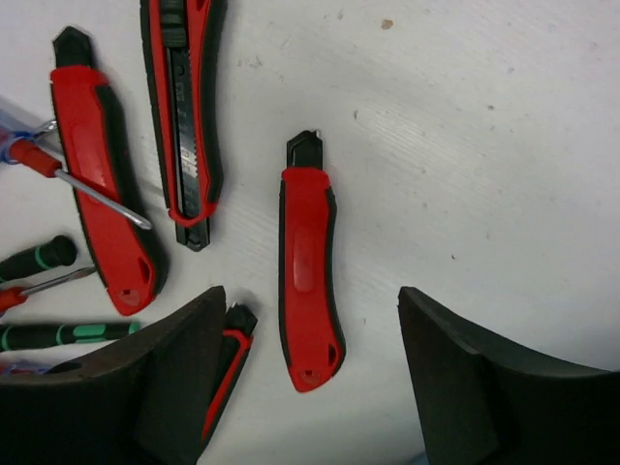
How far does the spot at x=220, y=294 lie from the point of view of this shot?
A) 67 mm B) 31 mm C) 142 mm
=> C)
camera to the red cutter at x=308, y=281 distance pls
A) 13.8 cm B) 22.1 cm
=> B)
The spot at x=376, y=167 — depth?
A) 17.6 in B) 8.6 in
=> B)
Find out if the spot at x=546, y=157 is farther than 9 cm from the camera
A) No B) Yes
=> B)
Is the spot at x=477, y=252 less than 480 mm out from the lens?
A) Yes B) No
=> A)
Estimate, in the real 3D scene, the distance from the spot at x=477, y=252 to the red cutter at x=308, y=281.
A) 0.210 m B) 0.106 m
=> B)
